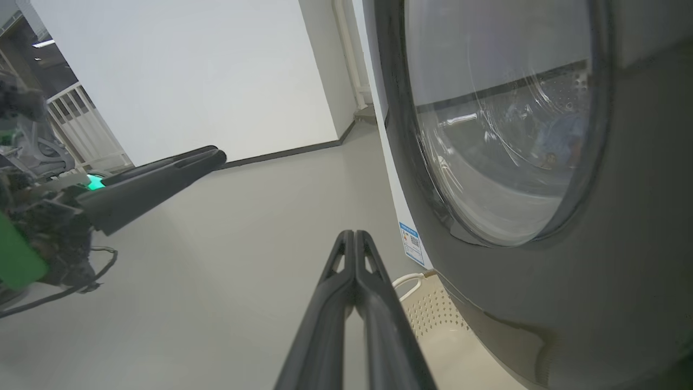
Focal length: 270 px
Okay, the point at 231,337 versus the point at 399,131: which one's closer to the camera?
The point at 399,131 is nearer the lens.
So how far is the point at 399,131 from the point at 212,333? Answer in m. A rough figure will do.
Roughly 0.60 meters.
Please report the distance between the lens and the point at 427,49. Answer in m. A rough figure will do.
The depth is 0.35 meters.
